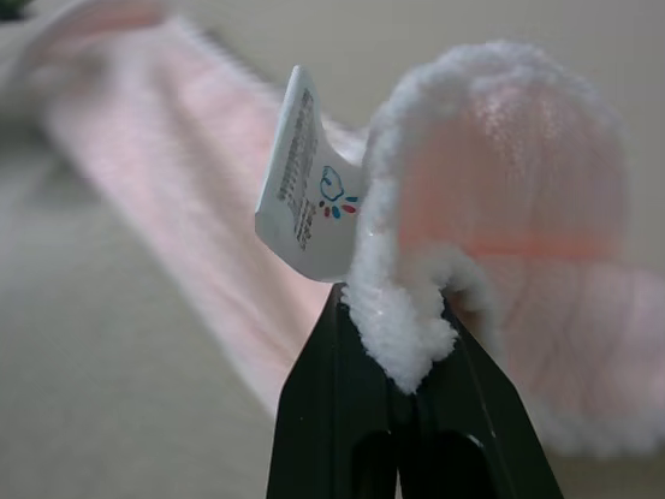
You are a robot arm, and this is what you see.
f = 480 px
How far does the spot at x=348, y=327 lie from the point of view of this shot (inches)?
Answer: 2.7
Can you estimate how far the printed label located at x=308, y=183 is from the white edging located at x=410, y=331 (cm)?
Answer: 3.9
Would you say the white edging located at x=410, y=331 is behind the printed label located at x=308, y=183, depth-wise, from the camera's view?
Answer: No.
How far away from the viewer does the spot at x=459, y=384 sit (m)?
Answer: 0.064
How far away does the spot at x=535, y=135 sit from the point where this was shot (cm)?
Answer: 10.4
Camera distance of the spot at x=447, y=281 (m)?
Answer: 0.078
